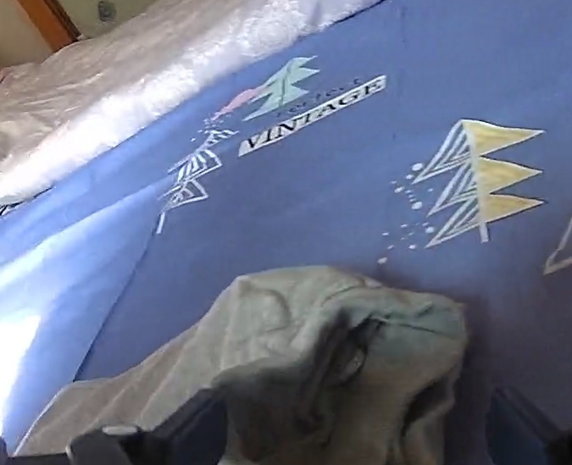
3D dist the point at <450, 68> to the point at <364, 246>	227 mm.
the point at <483, 318> distance from viewpoint	281 mm.
the point at <215, 268> range from camera	479 mm.
distant one of the point at <21, 15>, the point at <435, 112>	The point at <21, 15>.
